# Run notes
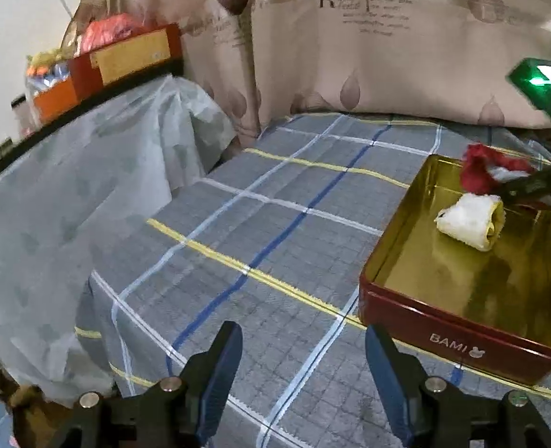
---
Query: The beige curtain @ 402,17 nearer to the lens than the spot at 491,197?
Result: no
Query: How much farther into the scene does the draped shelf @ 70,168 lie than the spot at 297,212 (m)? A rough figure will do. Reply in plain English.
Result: Measured from the camera, the draped shelf @ 70,168 sits behind the spot at 297,212 by 0.26 m.
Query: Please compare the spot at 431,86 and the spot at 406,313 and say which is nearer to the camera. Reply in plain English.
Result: Of the spot at 431,86 and the spot at 406,313, the one in front from the camera's view is the spot at 406,313.
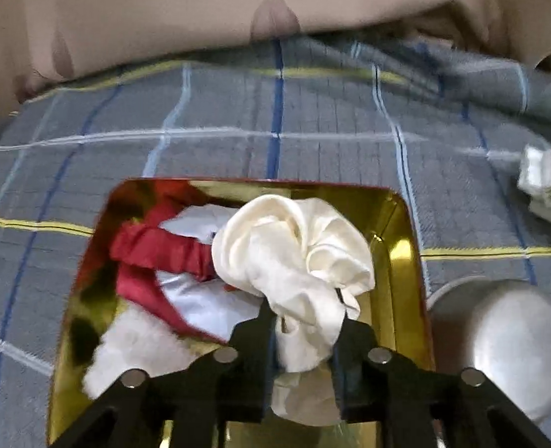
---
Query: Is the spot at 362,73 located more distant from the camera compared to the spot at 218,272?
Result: yes
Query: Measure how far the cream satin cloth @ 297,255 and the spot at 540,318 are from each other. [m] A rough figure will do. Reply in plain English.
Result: In the real scene, the cream satin cloth @ 297,255 and the spot at 540,318 are separated by 0.15 m, point to point.
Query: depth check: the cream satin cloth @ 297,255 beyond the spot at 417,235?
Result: no
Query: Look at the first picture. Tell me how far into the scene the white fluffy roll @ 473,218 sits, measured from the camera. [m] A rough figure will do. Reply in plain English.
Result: The white fluffy roll @ 473,218 has a depth from the camera of 0.20 m.
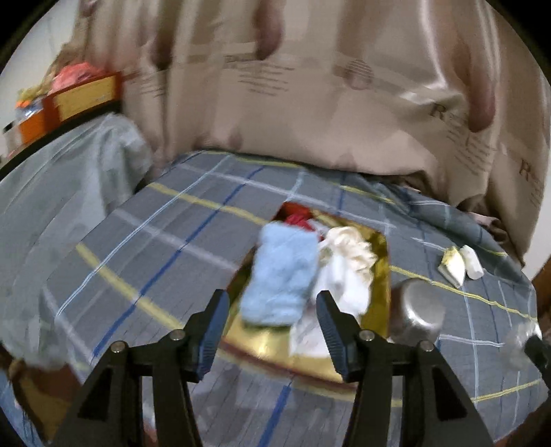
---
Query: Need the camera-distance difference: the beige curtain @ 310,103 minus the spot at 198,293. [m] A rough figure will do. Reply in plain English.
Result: The additional distance from the camera to the beige curtain @ 310,103, beyond the spot at 198,293, is 0.13 m.
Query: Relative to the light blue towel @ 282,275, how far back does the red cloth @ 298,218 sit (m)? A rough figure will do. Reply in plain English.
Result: The depth offset of the red cloth @ 298,218 relative to the light blue towel @ 282,275 is 0.09 m.
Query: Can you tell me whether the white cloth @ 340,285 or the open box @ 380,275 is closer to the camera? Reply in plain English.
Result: Between the white cloth @ 340,285 and the open box @ 380,275, the lens is nearest to the white cloth.
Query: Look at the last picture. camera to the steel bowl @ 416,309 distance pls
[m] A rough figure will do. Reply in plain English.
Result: Measured from the camera, the steel bowl @ 416,309 is 0.21 m away.
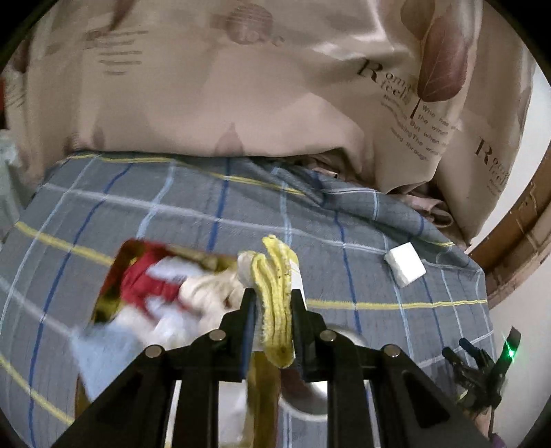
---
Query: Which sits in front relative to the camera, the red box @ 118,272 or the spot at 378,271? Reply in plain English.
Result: Comparing the red box @ 118,272 with the spot at 378,271, the nearer to the camera is the red box @ 118,272.
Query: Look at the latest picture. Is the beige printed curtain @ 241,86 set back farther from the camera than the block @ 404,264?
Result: no
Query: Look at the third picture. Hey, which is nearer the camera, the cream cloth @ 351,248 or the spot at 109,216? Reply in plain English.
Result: Of the spot at 109,216 and the cream cloth @ 351,248, the one nearer the lens is the cream cloth @ 351,248.
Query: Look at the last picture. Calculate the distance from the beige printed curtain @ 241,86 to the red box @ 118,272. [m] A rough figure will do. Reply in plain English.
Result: The distance of the beige printed curtain @ 241,86 from the red box @ 118,272 is about 0.31 m.
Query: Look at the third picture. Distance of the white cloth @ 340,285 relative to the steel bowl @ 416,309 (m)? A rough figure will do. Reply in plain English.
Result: The straight-line distance between the steel bowl @ 416,309 and the white cloth @ 340,285 is 0.13 m.
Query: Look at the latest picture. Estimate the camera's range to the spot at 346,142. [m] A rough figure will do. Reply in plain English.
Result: The distance between the camera and the spot at 346,142 comes out to 0.33 m.
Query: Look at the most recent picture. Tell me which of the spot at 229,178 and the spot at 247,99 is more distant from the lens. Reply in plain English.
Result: Of the spot at 229,178 and the spot at 247,99, the more remote from the camera is the spot at 229,178.
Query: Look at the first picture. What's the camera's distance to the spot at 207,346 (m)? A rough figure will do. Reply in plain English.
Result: From the lens, the spot at 207,346 is about 0.22 m away.
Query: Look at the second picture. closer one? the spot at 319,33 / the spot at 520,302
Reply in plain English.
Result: Comparing how far the spot at 319,33 and the spot at 520,302 are from the camera, the nearer is the spot at 520,302.
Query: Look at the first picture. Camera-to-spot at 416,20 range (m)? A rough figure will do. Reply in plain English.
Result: The picture puts the spot at 416,20 at a depth of 0.36 m.
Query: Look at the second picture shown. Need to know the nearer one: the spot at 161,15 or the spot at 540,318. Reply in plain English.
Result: Looking at the spot at 161,15 and the spot at 540,318, what sits nearer the lens is the spot at 540,318.
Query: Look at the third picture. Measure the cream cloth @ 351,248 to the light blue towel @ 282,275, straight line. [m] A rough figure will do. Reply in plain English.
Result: The distance separating the cream cloth @ 351,248 and the light blue towel @ 282,275 is roughly 0.12 m.
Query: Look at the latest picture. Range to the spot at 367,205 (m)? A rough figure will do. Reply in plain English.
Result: From where the picture was taken, the spot at 367,205 is about 0.35 m away.
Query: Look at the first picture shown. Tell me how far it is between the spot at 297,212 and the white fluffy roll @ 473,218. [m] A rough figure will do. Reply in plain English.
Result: The segment joining the spot at 297,212 and the white fluffy roll @ 473,218 has a length of 0.20 m.
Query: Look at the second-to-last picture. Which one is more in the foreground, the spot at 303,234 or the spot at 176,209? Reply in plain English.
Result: Of the spot at 303,234 and the spot at 176,209, the camera is closer to the spot at 303,234.
